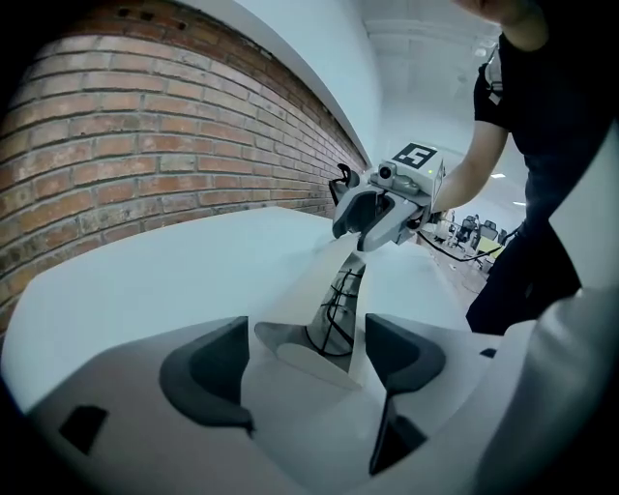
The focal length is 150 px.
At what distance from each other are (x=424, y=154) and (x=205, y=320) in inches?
13.04

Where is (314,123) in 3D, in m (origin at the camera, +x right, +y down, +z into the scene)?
(0.023, -0.809, 0.776)

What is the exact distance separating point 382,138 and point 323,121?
182.8 cm

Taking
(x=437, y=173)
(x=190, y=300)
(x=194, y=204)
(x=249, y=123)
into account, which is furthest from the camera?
(x=249, y=123)

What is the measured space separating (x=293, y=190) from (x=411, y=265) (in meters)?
0.766

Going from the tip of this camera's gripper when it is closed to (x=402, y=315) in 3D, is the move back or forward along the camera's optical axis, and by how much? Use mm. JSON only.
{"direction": "forward", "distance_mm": 32}

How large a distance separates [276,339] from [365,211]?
21.6cm

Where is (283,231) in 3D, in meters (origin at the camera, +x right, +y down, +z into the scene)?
(-0.067, -0.038, 0.347)

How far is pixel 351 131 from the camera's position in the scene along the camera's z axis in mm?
1065

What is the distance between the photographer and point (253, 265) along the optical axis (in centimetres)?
19.7

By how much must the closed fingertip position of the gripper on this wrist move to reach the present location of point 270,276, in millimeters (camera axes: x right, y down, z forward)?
(-61, -16, 72)

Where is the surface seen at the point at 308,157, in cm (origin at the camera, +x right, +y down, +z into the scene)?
(-2.2, -59.0, 85.9)

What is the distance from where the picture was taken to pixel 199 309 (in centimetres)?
11.2

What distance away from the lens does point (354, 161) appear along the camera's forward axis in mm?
1734

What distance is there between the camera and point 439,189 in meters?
0.185

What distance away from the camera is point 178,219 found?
35.7 centimetres

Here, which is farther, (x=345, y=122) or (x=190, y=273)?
(x=345, y=122)

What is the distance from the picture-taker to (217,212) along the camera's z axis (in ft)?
1.565

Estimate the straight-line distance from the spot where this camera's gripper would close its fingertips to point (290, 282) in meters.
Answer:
0.075

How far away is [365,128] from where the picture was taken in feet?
4.147

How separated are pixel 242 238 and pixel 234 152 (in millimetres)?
405

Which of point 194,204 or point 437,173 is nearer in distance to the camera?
point 437,173

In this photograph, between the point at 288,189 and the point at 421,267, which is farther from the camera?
the point at 288,189

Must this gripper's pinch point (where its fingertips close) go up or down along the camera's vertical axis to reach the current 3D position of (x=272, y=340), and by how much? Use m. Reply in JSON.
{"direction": "down", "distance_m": 0.022}

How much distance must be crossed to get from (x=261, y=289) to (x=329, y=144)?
1.263 m

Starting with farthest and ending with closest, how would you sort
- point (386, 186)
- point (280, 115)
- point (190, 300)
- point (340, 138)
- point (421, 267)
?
point (340, 138)
point (280, 115)
point (421, 267)
point (386, 186)
point (190, 300)

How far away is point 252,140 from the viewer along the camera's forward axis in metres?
0.491
